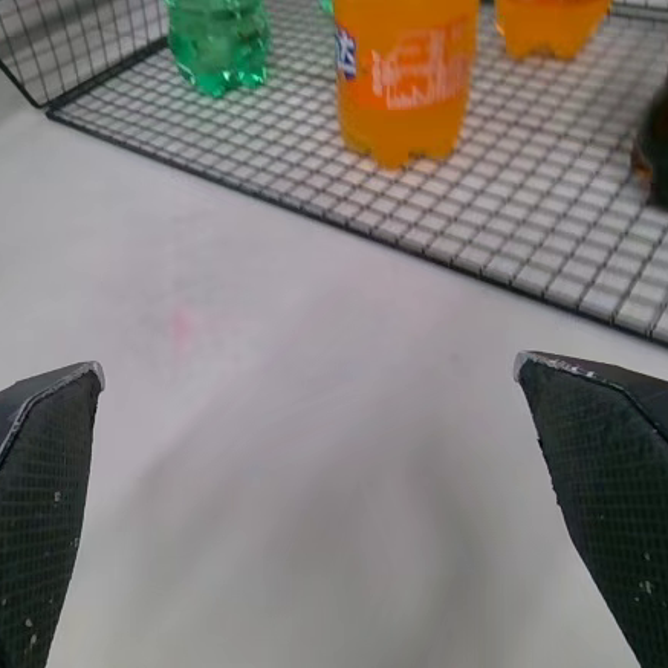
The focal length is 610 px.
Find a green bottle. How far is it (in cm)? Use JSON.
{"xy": [219, 25], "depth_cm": 33.6}
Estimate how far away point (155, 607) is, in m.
0.16
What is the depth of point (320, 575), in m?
0.16
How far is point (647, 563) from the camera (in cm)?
7.0
